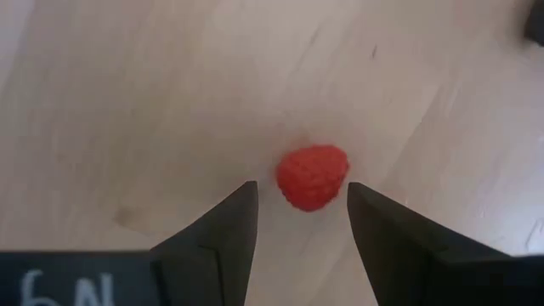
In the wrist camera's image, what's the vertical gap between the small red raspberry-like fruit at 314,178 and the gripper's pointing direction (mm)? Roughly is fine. Up 11 millimetres.
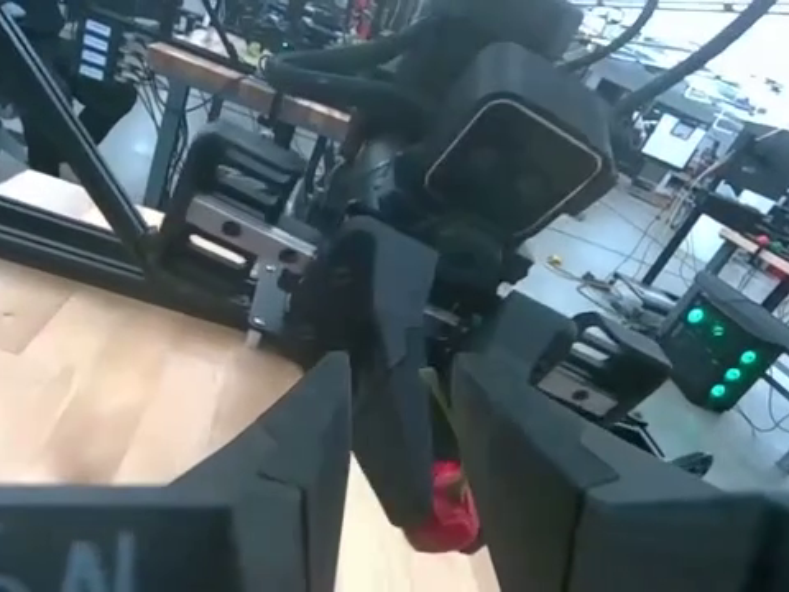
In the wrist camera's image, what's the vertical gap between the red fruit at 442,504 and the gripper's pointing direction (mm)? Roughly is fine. Down 38 millimetres.
